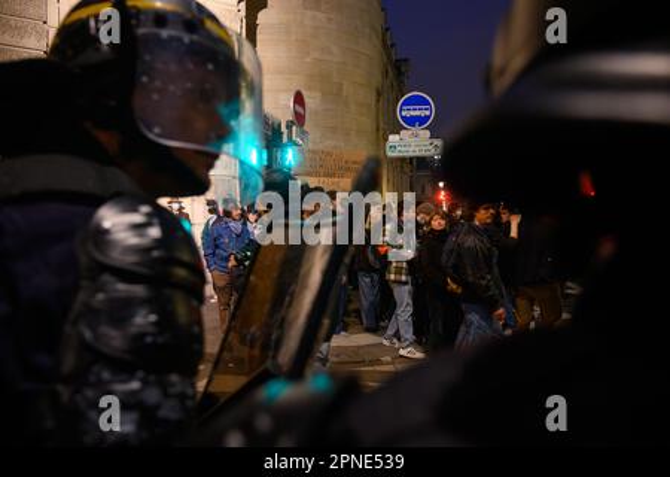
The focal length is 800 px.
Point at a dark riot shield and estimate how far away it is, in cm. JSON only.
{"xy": [280, 315], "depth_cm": 146.2}
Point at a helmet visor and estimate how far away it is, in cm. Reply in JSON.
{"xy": [204, 102], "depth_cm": 136.8}
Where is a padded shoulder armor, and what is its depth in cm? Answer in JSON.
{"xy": [133, 325], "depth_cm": 117.7}
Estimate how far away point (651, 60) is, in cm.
95.3
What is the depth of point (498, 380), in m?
0.98
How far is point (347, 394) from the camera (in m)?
1.00
